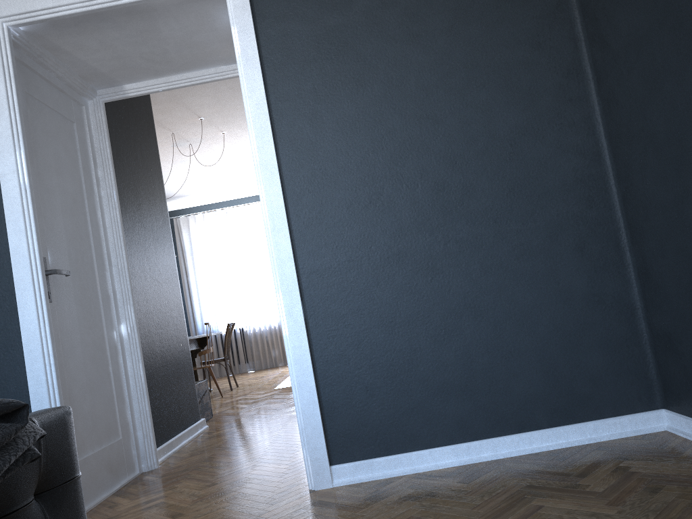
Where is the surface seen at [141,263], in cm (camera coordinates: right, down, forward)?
(-133, -3, 391)

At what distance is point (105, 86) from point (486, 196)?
7.76ft

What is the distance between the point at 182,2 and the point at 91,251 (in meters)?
1.40

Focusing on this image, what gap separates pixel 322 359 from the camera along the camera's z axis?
2470 millimetres

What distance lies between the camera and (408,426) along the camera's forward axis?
2.44 meters

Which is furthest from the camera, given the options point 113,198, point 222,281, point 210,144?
point 222,281

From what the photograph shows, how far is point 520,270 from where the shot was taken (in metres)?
2.46

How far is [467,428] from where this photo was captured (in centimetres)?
243

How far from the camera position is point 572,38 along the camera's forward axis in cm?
252

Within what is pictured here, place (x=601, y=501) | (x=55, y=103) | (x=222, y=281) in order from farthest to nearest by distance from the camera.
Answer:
(x=222, y=281) → (x=55, y=103) → (x=601, y=501)

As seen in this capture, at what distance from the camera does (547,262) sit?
2463mm

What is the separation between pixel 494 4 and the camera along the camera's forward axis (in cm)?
254

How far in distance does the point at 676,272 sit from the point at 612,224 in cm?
40

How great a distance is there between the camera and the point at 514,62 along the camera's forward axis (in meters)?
2.52

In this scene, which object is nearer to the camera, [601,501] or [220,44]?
[601,501]

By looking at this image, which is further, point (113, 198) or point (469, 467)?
point (113, 198)

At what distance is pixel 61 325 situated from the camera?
9.24ft

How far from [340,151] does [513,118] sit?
2.42 feet

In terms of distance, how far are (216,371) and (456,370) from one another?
26.4 ft

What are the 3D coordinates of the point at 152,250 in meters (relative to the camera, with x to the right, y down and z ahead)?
(-1.34, -0.13, 4.16)

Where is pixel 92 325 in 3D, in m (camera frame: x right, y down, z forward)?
(-1.32, 0.29, 3.14)

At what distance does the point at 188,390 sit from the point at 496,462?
2.70 meters

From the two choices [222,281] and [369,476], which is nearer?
[369,476]
